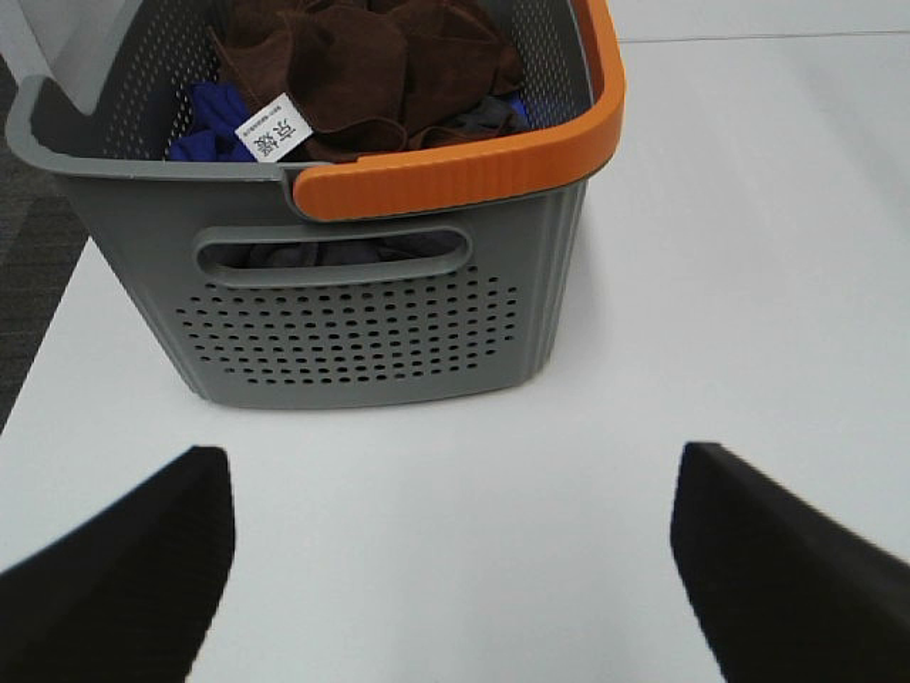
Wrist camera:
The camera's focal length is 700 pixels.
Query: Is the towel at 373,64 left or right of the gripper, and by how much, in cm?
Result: Close to 4.6 centimeters to the left.
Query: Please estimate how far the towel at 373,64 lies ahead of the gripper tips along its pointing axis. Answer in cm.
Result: About 38.5 centimeters.
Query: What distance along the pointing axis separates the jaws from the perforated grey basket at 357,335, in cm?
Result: I'd say 23.0 centimeters.
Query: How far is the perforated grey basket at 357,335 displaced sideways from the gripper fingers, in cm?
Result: Estimate: 4.5 centimeters to the left.
